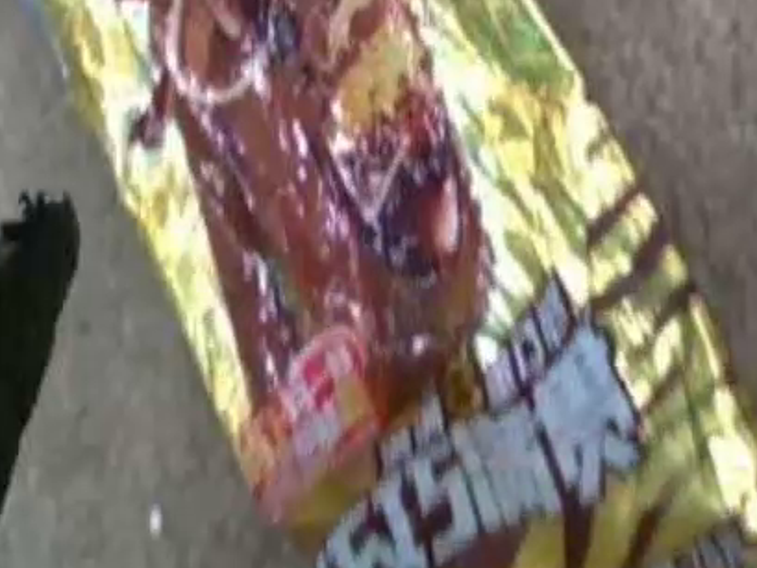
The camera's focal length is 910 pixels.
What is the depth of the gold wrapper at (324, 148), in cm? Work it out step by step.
Physical span ≈ 7.2 cm
Edges: (147, 237), (554, 34)
Span in the image = sqrt((554 - 147)^2 + (237 - 34)^2) = 455 px
Distance = focal length * physical span / span in the image = 910 * 7.2 / 455 = 14.4 cm
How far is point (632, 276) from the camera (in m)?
0.136
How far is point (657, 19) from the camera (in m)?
0.145
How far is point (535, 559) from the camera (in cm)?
13.6
